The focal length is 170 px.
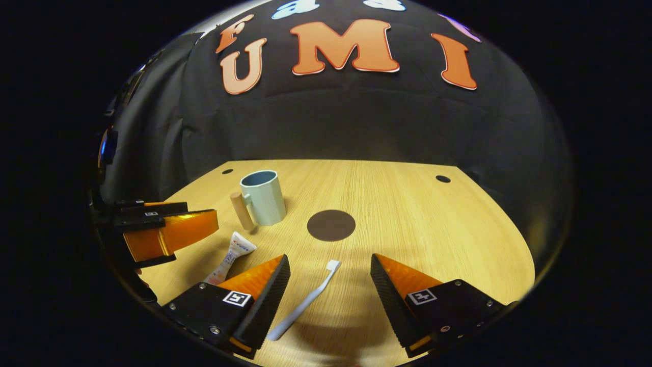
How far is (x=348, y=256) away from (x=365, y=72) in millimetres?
542

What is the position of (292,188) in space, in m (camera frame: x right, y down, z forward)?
(-0.089, 0.001, 0.403)

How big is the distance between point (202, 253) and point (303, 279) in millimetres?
194

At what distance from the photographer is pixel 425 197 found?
32.4 cm

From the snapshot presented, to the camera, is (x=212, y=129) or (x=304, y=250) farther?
(x=212, y=129)

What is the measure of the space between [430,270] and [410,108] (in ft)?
1.616

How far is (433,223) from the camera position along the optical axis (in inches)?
9.67

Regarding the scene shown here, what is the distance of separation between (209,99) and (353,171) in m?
0.804

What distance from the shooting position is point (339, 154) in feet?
1.918

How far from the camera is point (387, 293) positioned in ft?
0.282

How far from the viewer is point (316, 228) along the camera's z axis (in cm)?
26.4

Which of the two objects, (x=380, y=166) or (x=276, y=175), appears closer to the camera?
(x=276, y=175)

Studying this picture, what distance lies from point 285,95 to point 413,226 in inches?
23.25

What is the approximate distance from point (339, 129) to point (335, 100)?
0.382 ft

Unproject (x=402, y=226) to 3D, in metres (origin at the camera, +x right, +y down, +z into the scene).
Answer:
(0.128, 0.073, 0.253)

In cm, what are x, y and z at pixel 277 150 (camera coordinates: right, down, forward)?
(-20.7, -17.9, 63.6)

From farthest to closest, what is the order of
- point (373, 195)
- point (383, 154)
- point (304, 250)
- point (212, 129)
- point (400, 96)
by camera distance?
point (212, 129), point (383, 154), point (400, 96), point (373, 195), point (304, 250)

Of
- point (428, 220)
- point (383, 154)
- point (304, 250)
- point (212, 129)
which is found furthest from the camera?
point (212, 129)

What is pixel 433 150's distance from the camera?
1.539 feet

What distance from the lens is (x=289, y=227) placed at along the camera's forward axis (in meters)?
0.273

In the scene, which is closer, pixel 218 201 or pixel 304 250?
pixel 304 250

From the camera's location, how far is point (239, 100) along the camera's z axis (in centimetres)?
52.1

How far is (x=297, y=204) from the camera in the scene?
0.337m
